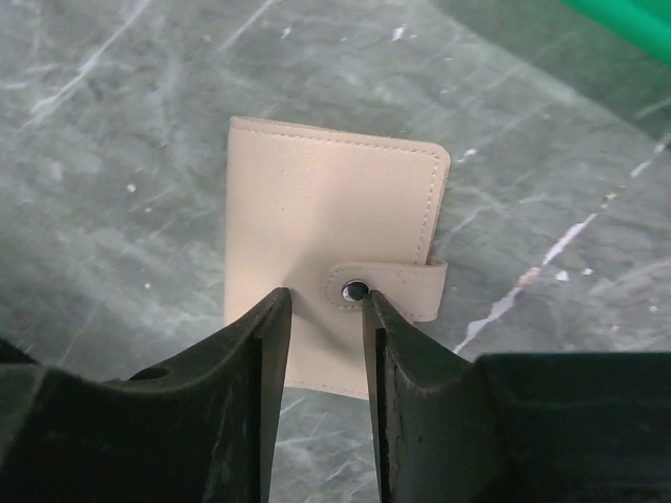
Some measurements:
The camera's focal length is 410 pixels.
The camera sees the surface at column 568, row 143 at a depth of 0.139 m.
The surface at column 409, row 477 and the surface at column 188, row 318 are 0.144 m apart.
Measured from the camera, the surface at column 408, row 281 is 0.148 m away.
